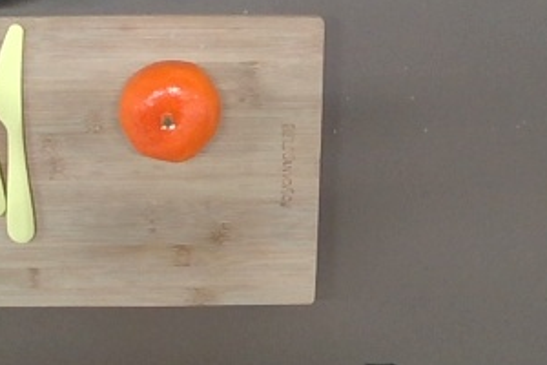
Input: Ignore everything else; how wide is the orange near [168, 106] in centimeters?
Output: about 7.0cm
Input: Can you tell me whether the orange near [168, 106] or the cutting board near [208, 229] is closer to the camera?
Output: the orange
